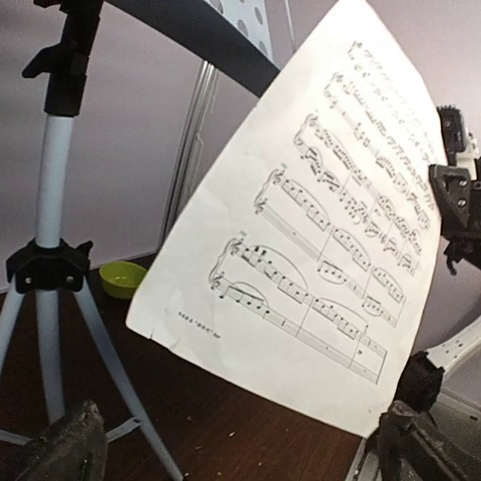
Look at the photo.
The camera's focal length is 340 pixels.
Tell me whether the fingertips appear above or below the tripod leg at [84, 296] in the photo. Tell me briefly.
The fingertips appear below the tripod leg at [84, 296] in the photo.
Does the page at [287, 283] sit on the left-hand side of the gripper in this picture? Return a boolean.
false
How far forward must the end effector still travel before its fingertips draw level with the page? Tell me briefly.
About 9.3 centimetres along the axis.
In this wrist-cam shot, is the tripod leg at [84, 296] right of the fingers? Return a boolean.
false
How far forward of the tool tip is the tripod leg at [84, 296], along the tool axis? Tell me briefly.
13.3 centimetres or so.
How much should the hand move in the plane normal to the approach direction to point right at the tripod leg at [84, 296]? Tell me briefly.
It's 11.7 centimetres to the left and 3.9 centimetres down.
